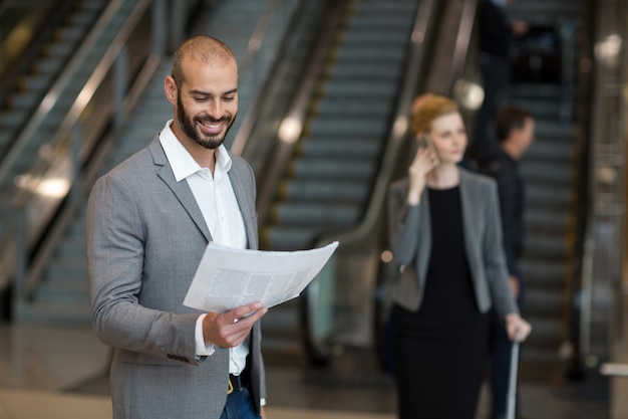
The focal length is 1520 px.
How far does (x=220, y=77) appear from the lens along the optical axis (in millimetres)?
3290

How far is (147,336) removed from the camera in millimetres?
3070

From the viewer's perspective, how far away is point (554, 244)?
13.7 meters

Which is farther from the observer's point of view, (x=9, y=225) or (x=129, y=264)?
(x=9, y=225)

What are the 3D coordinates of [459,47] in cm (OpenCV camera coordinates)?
(147, -163, 1529)

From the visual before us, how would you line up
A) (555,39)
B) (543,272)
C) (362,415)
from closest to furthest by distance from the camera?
(362,415) → (543,272) → (555,39)

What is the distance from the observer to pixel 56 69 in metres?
19.7

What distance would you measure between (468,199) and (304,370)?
5.22 meters

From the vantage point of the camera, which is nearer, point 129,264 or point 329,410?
point 129,264

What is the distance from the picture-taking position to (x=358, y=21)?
1982 cm

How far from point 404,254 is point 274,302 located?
2.70m

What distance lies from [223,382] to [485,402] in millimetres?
6405

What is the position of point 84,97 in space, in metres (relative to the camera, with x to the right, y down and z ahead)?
(-2.47, -1.20, 16.35)

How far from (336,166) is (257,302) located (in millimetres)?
13193

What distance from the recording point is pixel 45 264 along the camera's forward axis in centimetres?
1547

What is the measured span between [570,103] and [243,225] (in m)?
14.9

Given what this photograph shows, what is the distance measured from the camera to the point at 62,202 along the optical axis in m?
16.2

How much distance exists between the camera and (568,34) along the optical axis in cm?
1917

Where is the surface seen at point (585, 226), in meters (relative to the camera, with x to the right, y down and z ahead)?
(1.94, 0.12, 10.87)

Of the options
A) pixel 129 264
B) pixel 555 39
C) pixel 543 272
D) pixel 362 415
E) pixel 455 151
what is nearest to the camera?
pixel 129 264

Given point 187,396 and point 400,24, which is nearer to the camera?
point 187,396

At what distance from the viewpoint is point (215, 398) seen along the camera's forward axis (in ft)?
11.2

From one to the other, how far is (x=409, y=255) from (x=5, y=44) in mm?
14345
